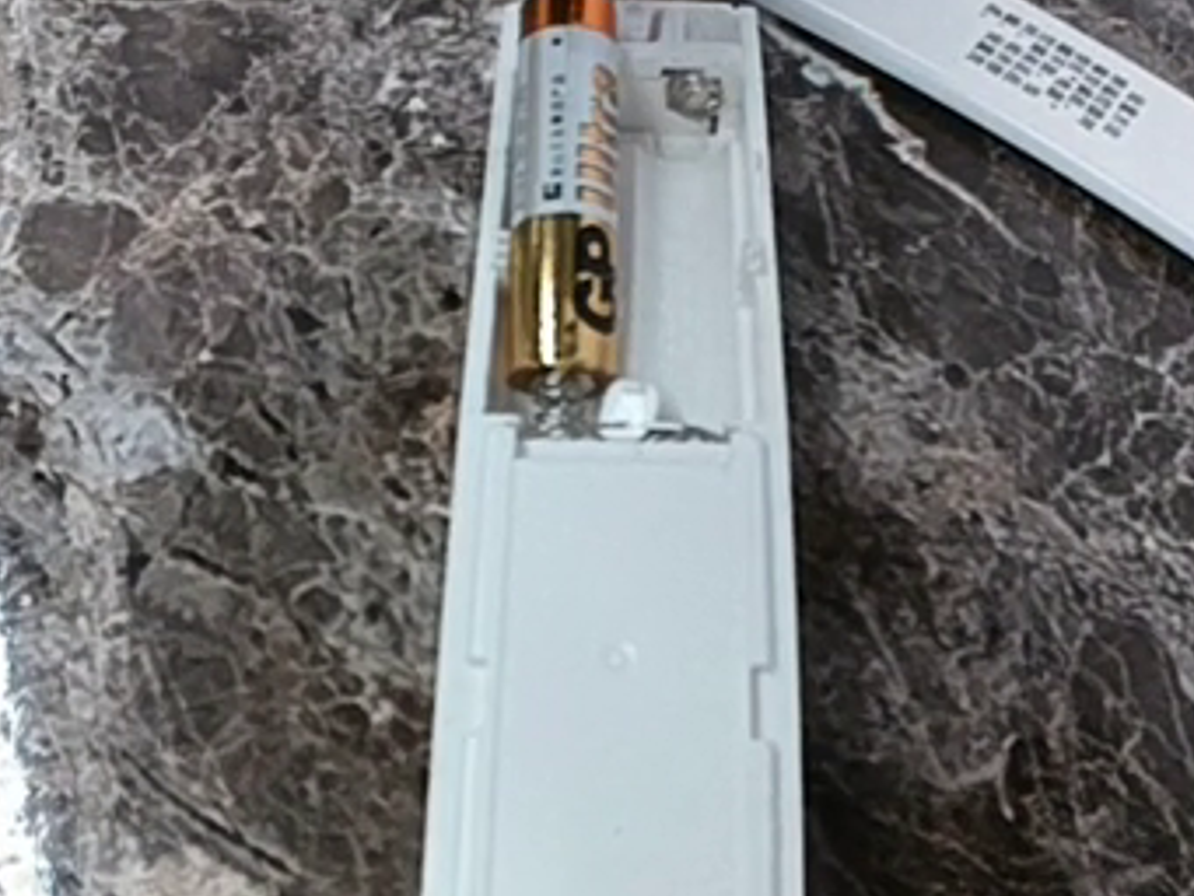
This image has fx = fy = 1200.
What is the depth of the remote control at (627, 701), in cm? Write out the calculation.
Actual size ≈ 2.9 cm
Opposite edges: (435, 701), (800, 701)
Size in pixels = 800 - 435 = 365 px
Depth = focal length * actual size / size in pixels = 1200 * 2.9 / 365 = 9.5 cm
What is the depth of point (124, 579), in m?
0.121
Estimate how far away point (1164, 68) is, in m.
0.159
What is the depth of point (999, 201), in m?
0.146
